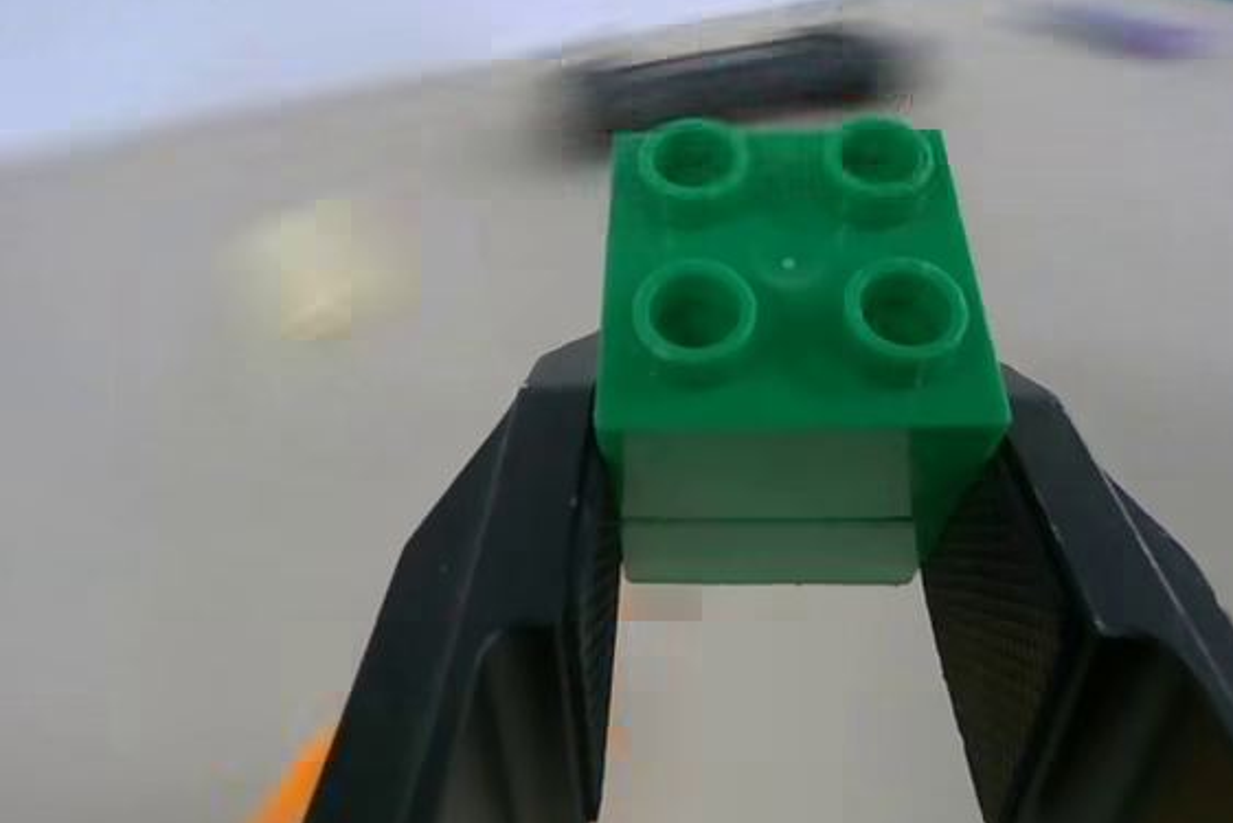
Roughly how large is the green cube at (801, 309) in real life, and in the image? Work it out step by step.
Real size ≈ 4.5 cm
Edge pixels: (801, 134), (801, 580)
Size in pixels = 580 − 134 = 446 px
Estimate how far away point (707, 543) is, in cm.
8.5
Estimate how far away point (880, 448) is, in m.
0.07
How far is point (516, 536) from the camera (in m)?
0.06
